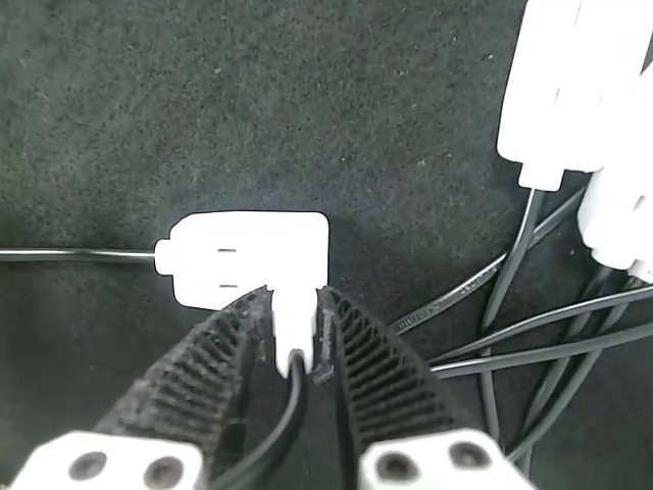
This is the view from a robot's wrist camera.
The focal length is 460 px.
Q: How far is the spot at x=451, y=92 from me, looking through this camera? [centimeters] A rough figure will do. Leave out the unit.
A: 14
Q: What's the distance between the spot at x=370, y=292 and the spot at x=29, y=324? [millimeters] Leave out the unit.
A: 128
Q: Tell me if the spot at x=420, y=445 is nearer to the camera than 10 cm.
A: yes
